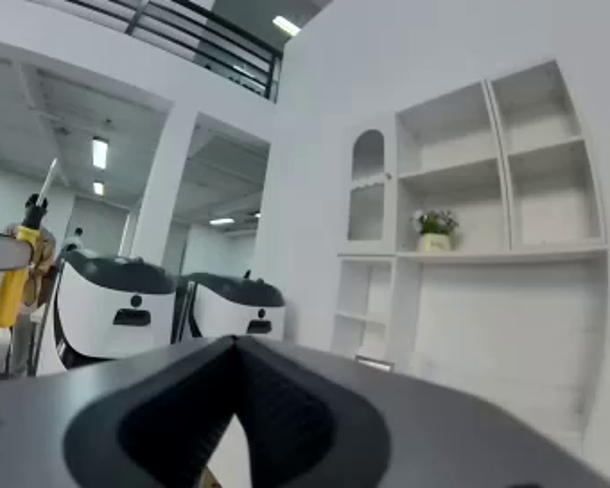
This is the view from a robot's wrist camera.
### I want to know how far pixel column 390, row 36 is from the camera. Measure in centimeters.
147.6

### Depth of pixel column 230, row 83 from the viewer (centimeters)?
212.7

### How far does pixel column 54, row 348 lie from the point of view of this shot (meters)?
0.786

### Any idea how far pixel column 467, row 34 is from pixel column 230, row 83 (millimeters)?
1909

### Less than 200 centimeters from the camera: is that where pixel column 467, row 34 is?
Yes.

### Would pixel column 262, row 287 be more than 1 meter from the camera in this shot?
Yes.

